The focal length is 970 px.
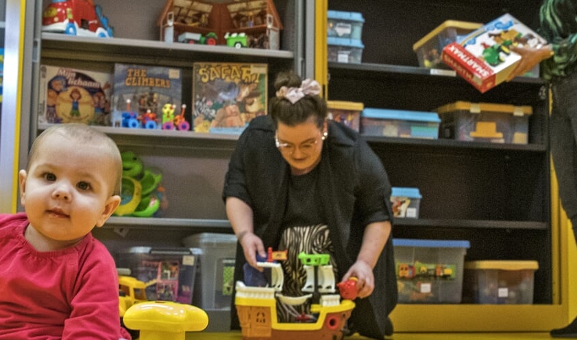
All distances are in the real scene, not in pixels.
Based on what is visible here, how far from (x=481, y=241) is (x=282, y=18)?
4.74 ft

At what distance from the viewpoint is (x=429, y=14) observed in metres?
4.79

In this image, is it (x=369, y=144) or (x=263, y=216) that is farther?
(x=369, y=144)

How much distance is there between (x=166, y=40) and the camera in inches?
162

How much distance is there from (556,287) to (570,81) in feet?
3.72

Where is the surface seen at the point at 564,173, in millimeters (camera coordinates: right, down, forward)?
(1062, 14, 3859)

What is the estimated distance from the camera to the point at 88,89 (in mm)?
4089

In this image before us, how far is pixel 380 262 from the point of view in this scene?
353cm

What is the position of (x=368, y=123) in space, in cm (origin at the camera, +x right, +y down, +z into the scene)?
(35, -20, 431)

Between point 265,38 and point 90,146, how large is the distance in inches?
115

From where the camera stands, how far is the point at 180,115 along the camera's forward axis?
4108 mm

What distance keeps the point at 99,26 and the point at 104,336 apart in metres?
2.87

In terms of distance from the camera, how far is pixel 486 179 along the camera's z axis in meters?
4.80

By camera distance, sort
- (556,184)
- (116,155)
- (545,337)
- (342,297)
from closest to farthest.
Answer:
(116,155)
(342,297)
(545,337)
(556,184)

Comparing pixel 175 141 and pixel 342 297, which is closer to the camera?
pixel 342 297

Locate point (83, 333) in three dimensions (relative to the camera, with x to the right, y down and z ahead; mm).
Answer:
(-280, 223, 1311)

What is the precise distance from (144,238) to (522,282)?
170cm

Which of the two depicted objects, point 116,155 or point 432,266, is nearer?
point 116,155

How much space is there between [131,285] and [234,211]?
0.42 metres

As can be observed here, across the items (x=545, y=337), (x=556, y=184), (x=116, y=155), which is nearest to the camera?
(x=116, y=155)

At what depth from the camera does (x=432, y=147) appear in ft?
14.9

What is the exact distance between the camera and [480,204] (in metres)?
4.78

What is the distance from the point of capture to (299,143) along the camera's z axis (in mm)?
3206
